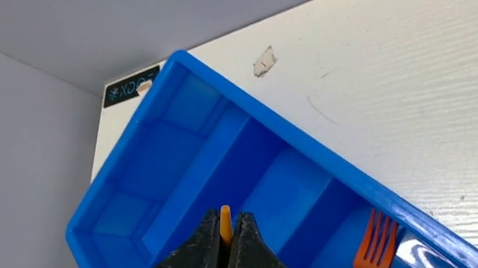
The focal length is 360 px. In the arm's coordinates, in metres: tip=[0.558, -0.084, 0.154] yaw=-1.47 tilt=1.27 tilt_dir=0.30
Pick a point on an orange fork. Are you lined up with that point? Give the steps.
Orange fork: at (374, 256)
Going straight down, the gripper lands at: (342, 254)
Gap right in the image ~ 0.024 m
Gap up in the image ~ -0.002 m
Image right, in the arm's axes = (cos(yaw), sin(yaw)) = (cos(-1.47), sin(-1.47)) = (0.101, -0.995)
Image up, in the arm's axes = (-sin(yaw), cos(yaw)) = (0.995, 0.101)
Move = gap right * image right + gap up * image up = 0.024 * (0.101, -0.995) + (-0.002) * (0.995, 0.101) = (0.000, -0.024) m
New position = tip + move = (0.558, -0.084) + (0.000, -0.024) = (0.558, -0.108) m
Length of the move = sqrt(0.000**2 + (-0.024)**2) = 0.024 m
Lined up (within 0.02 m)? 0.024 >= 0.02, so no
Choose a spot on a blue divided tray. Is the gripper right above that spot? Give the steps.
Blue divided tray: at (202, 147)
Going straight down, the gripper lands at: (342, 254)
Gap right in the image ~ -0.134 m
Gap up in the image ~ 0.114 m
Image right, in the arm's axes = (cos(yaw), sin(yaw)) = (cos(-1.47), sin(-1.47)) = (0.101, -0.995)
Image up, in the arm's axes = (-sin(yaw), cos(yaw)) = (0.995, 0.101)
Move = gap right * image right + gap up * image up = -0.134 * (0.101, -0.995) + 0.114 * (0.995, 0.101) = (0.100, 0.145) m
New position = tip + move = (0.558, -0.084) + (0.100, 0.145) = (0.658, 0.061) m
Length of the move = sqrt(0.100**2 + 0.145**2) = 0.176 m
Lined up (within 0.02 m)? 0.176 >= 0.02, so no
